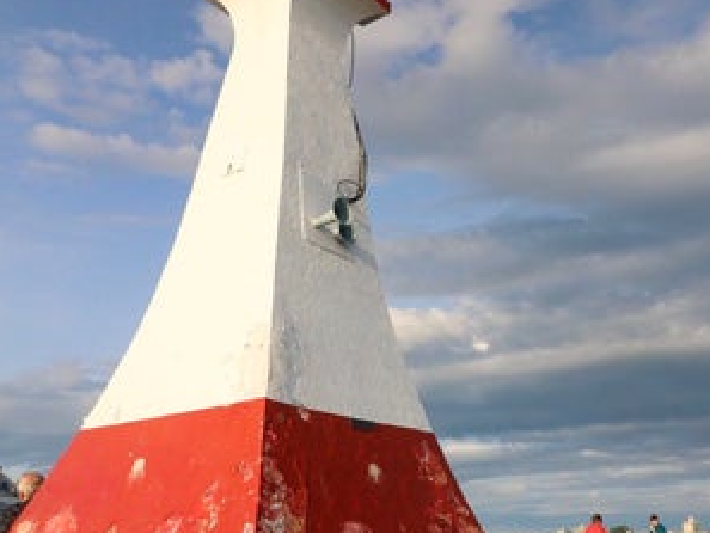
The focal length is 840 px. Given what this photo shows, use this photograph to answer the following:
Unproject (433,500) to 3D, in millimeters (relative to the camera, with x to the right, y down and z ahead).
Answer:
(917, 2712, 9687)

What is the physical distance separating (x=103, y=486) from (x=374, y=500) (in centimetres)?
283

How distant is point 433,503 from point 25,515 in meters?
4.62

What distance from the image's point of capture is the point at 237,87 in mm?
11605

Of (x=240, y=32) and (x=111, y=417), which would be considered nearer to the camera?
(x=111, y=417)

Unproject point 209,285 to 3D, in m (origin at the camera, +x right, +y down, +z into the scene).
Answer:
(-1.61, 0.22, 10.04)

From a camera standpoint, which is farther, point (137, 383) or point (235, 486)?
point (137, 383)

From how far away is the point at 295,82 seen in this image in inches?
434

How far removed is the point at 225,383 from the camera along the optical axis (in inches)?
354

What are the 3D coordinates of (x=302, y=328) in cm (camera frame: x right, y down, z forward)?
(-55, 68, 944)

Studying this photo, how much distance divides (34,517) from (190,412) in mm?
2357

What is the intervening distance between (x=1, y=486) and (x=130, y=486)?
61.0 meters

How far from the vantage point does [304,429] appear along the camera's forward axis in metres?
8.76

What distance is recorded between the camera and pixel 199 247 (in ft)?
34.8

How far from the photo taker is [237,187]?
34.6ft

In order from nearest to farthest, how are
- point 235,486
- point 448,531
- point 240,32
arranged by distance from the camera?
point 235,486, point 448,531, point 240,32

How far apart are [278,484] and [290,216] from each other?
10.4 ft

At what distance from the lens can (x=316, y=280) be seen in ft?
32.7

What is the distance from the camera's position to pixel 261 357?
29.1ft

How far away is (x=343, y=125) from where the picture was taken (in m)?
11.5

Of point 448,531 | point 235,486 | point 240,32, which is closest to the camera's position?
point 235,486

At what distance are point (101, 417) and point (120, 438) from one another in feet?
2.34
